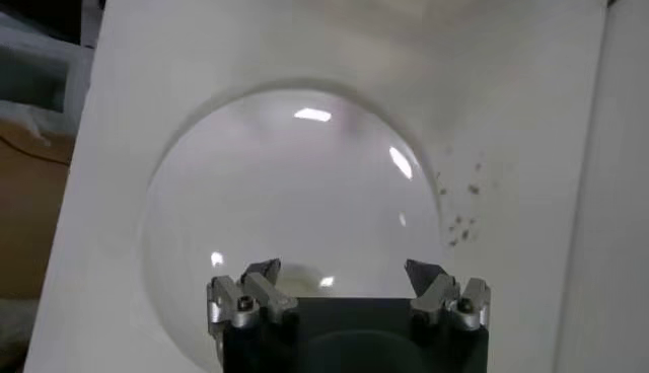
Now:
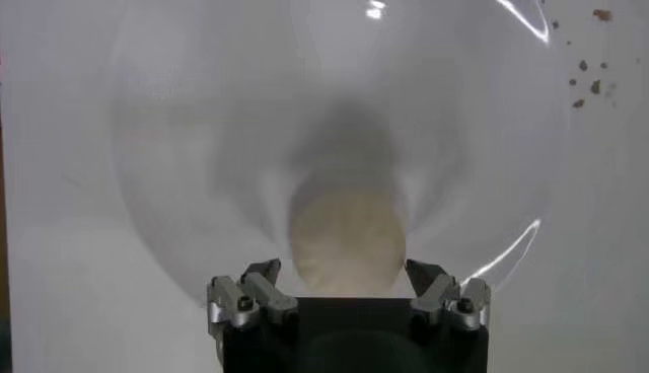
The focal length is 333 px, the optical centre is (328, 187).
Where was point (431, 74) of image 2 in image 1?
[359, 211]
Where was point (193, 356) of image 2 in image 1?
out of view
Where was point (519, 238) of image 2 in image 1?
hidden
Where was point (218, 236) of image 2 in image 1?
[197, 298]
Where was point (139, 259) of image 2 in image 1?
[136, 306]
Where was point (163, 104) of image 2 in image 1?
[179, 205]
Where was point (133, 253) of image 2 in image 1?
[133, 301]
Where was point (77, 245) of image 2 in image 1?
[94, 290]
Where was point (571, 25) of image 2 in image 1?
[453, 193]
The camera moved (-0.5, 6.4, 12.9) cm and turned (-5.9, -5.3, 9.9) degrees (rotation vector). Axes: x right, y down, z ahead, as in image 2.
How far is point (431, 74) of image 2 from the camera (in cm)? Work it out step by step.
Same point in image 1: (359, 211)
Lens distortion: small
Without the rotation = (359, 211) rotated by (5.9, 5.3, -9.9) degrees = (391, 168)
Shift in y = 168 - 74 = 94 px
Pixels from centre = 168 - 187 = -19 px
Depth = (focal length × move down - pixels from centre × move ahead) / shift = (333 × 6.4 - (-19) × 12.9) / 94 = (2131.2 - (-245.1)) / 94 = 2376.3 / 94 = 25.3 cm
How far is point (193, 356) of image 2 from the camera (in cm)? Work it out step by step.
Same point in image 1: out of view, so can't triangulate
Estimated depth ≈ 25.7 cm
